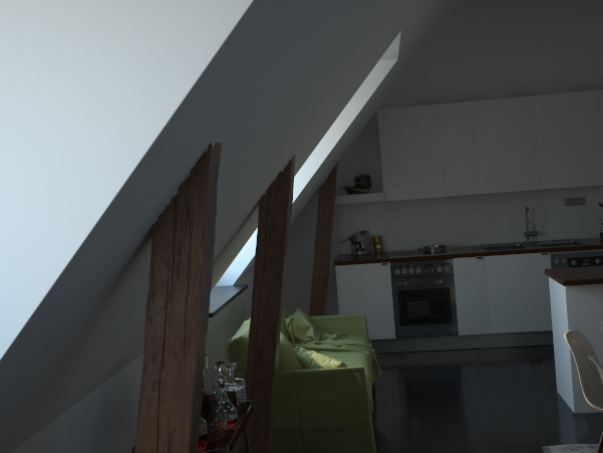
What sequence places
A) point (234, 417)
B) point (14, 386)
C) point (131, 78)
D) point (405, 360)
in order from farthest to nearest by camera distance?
point (405, 360) → point (234, 417) → point (14, 386) → point (131, 78)

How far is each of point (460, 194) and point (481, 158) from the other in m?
0.40

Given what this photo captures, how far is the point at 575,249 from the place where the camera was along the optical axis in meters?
8.41

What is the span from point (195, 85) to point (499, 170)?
7194 mm

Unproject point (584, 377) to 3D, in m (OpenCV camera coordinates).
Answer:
(1.52, 0.81, 4.91)

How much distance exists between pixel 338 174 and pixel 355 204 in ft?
1.18

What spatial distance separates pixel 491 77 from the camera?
9.11m

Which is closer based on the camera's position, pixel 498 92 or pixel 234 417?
pixel 234 417

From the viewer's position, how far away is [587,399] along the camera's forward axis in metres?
4.71

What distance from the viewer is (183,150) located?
214 cm

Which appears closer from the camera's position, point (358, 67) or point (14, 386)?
point (14, 386)

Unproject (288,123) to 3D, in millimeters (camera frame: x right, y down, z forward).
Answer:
(-53, -414, 3546)

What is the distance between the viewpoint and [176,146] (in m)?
2.05

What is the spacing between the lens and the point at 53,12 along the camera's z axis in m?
1.85

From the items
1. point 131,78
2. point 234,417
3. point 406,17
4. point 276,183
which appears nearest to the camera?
point 131,78

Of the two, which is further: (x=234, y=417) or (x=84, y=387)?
(x=234, y=417)

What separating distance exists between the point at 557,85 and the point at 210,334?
4.92 meters

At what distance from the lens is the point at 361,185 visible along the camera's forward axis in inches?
355

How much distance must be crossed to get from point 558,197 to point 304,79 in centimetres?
650

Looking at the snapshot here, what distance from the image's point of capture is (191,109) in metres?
1.95

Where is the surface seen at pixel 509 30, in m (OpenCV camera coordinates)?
(2.10, -1.98, 9.07)

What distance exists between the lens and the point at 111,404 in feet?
12.6

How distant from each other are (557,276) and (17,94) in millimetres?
5141
